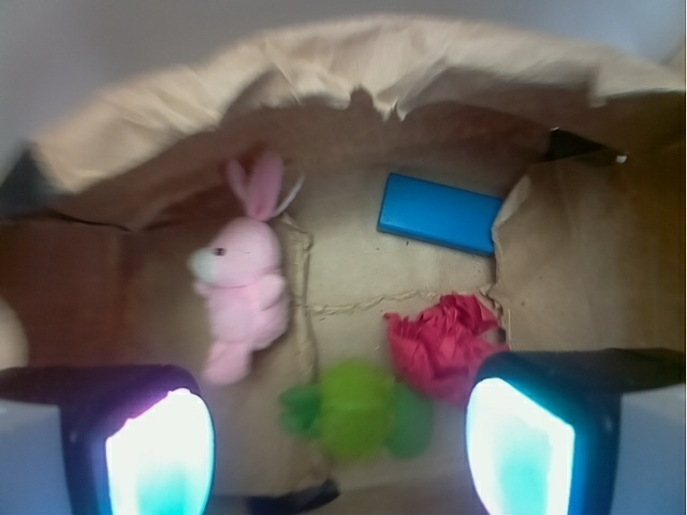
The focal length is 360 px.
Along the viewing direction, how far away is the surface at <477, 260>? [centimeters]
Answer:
I'd estimate 18.5 centimeters.
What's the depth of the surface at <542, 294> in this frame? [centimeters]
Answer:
Somewhere near 18.0 centimeters.
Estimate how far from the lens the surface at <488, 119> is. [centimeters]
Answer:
16.8 centimeters or so.
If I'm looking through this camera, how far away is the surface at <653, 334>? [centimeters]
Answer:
Around 15.2 centimeters.
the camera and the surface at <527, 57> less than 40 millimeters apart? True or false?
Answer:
false
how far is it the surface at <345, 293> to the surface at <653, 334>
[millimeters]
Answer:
I get 150 millimeters.
